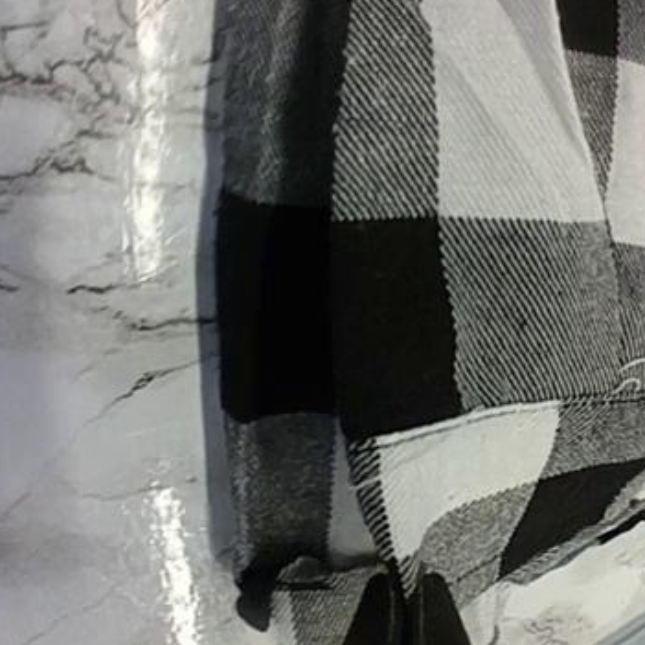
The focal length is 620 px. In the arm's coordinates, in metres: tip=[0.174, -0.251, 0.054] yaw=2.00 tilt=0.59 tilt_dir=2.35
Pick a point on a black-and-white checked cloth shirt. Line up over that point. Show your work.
Black-and-white checked cloth shirt: at (414, 357)
Spot straight below the gripper: (327, 514)
Gap right in the image ≈ 0.007 m
Gap up in the image ≈ 0.040 m
Image right, in the arm's axes = (cos(yaw), sin(yaw)) = (cos(2.00), sin(2.00)) = (-0.416, 0.909)
Image up, in the arm's axes = (-sin(yaw), cos(yaw)) = (-0.909, -0.416)
Move = gap right × image right + gap up × image up = 0.007 × (-0.416, 0.909) + 0.040 × (-0.909, -0.416) = (-0.039, -0.010) m
Goal = tip + move = (0.174, -0.251) + (-0.039, -0.010) = (0.135, -0.261) m
Distance to move = √((-0.039)² + (-0.010)²) = 0.040 m
Already lined up (within 0.02 m)? 0.040 ≥ 0.02, so no
